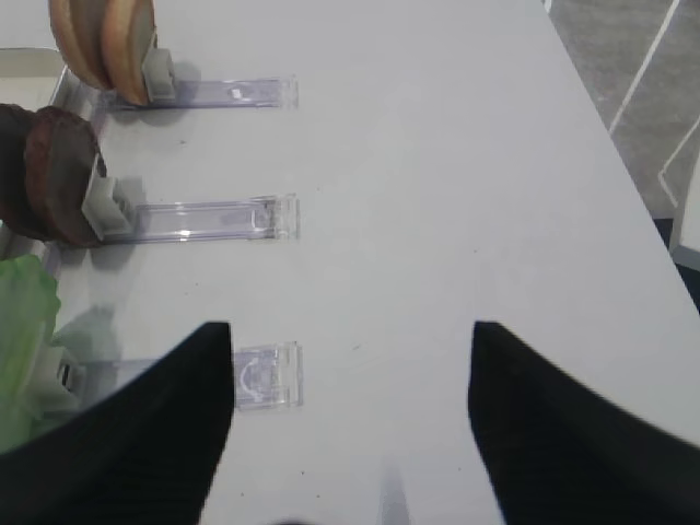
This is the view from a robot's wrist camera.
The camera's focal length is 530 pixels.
Centering the tool tip on the patties at [55, 175] calls for a sideways translation of 176 millimetres left.
The camera is separated from the patties at [55, 175] by 321 millimetres.
